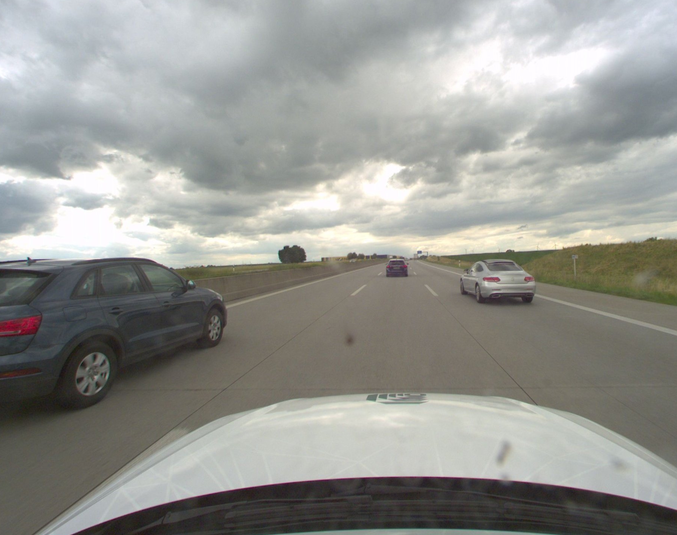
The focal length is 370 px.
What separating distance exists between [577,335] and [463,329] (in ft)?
7.05

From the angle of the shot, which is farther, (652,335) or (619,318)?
(619,318)

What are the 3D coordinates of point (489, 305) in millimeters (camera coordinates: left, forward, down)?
(-4467, 10271, 1128)

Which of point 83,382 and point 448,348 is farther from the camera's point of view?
point 448,348

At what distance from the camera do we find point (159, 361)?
19.7 feet

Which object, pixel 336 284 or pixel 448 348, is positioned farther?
pixel 336 284

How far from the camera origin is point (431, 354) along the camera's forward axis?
563 cm

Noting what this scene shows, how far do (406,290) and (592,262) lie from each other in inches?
1656

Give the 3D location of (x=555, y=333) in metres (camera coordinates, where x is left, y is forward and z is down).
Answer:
(-4.26, 6.66, 1.28)

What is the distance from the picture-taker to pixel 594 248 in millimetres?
51195

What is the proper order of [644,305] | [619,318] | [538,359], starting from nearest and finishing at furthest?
[538,359] → [619,318] → [644,305]

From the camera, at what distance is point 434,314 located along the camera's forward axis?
374 inches

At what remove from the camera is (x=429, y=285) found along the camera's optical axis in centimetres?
1926

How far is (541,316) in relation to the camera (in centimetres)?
856

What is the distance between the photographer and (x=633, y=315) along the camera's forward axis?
8.17 metres

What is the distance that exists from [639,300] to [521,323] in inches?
249

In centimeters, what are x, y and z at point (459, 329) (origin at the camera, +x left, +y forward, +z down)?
(-259, 747, 129)

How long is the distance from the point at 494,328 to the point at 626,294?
8.48 metres

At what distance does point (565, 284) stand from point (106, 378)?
18388mm

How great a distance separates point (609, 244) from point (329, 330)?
5706 centimetres

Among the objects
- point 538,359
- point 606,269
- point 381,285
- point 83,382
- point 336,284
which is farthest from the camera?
point 606,269

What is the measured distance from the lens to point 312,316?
397 inches

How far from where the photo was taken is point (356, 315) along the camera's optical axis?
9.94 metres
